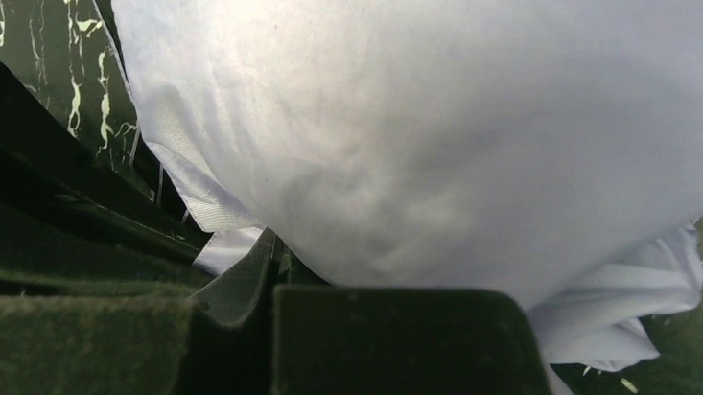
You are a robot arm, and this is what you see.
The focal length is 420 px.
**Whether the fabric near (432,106) is to the gripper's right.
A) No
B) Yes**
B

**I want to know how far the fabric near (432,106) is from the camera.
A) 500 mm
B) 229 mm
C) 1095 mm
D) 104 mm**
D

